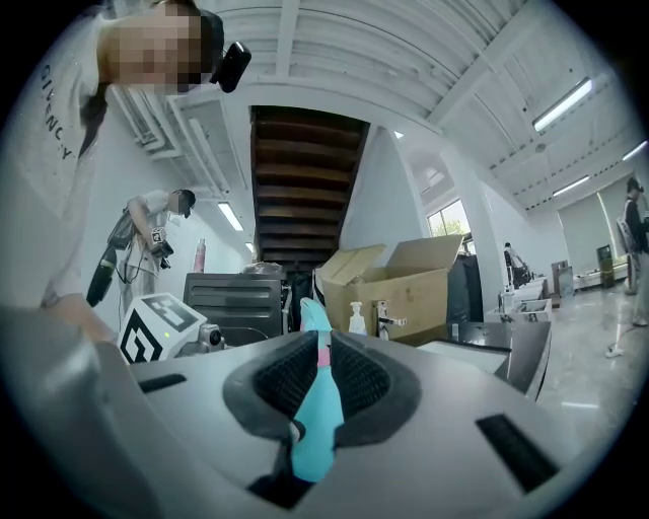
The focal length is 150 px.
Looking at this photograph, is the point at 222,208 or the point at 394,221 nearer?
the point at 394,221

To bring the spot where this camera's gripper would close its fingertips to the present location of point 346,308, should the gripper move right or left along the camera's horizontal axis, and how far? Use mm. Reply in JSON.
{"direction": "right", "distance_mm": 96}

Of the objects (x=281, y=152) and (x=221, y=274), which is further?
(x=281, y=152)

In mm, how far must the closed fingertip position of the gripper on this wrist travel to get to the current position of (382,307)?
478

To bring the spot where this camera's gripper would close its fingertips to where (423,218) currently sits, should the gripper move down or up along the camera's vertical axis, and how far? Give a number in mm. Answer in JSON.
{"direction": "up", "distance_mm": 351}

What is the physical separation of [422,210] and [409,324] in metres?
0.902

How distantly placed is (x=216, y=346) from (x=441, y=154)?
2417 millimetres

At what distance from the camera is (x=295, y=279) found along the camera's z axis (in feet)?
7.380

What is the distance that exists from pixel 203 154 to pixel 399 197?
2196 mm

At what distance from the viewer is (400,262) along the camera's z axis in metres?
1.031

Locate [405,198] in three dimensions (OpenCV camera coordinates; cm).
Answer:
(66.9, -49.2, 113.4)

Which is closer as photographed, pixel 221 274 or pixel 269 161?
pixel 221 274

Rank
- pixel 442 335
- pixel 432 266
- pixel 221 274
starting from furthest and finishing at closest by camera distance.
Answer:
pixel 432 266 > pixel 221 274 > pixel 442 335

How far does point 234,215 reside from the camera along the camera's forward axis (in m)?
2.688

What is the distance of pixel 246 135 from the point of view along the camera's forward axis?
1254 mm

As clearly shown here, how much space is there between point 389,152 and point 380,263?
109.0cm

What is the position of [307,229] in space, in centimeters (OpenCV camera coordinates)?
(-24.1, -40.5, 218.4)

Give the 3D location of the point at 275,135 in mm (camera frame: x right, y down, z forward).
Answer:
(-524, -1308, 1336)

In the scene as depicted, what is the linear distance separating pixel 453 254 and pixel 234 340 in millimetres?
1166

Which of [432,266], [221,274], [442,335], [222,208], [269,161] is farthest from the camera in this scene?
[222,208]

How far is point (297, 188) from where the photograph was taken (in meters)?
1.807

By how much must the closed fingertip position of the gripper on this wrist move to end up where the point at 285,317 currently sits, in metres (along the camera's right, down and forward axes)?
(-0.179, 0.235, 0.583)

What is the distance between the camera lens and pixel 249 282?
679 mm

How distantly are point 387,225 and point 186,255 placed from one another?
2.980 meters

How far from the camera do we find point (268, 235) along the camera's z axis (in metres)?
2.194

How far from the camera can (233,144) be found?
1327mm

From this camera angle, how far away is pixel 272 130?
1.267 meters
